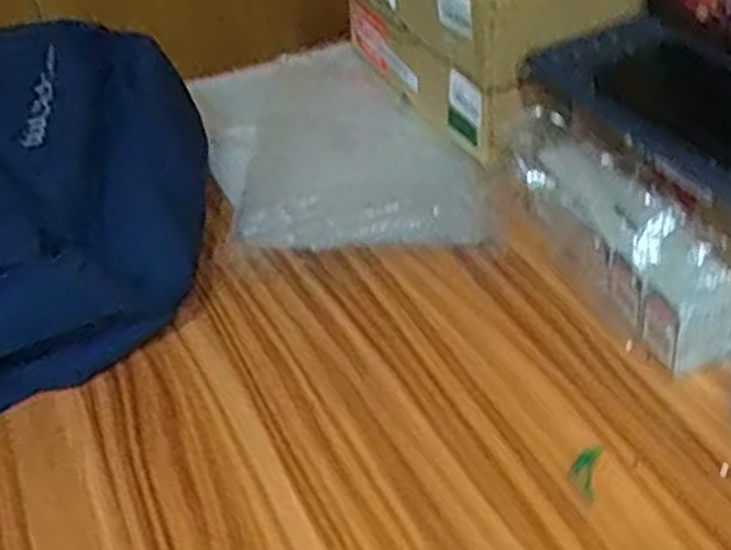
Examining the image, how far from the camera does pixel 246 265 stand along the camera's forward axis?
0.637 m

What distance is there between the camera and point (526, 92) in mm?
667

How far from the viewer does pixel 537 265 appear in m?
0.625

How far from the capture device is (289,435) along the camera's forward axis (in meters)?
0.542

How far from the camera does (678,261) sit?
1.670 ft

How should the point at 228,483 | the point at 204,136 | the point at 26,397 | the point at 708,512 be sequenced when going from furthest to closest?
1. the point at 204,136
2. the point at 26,397
3. the point at 228,483
4. the point at 708,512

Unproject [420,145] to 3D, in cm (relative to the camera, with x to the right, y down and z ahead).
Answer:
(4.9, -11.5, 76.9)

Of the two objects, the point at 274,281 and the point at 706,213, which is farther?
the point at 274,281

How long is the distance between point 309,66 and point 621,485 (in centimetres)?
55.7

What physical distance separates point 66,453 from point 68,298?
0.096 metres

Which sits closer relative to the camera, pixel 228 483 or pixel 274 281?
pixel 228 483

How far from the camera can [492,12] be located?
0.622m

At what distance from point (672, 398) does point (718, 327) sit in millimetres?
52

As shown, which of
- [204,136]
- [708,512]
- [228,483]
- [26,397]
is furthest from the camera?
[204,136]

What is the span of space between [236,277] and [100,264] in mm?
102

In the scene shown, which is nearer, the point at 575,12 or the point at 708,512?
the point at 708,512

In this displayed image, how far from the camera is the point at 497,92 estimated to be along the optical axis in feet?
2.197

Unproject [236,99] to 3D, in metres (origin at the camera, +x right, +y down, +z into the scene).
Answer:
(-0.118, -0.164, 0.830)

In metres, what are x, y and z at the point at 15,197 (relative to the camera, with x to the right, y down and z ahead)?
(-0.223, -0.051, 0.596)

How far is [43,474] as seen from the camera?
561 millimetres

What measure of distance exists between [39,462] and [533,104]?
1.391 feet

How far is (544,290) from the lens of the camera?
0.611 m

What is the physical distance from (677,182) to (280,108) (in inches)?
14.94
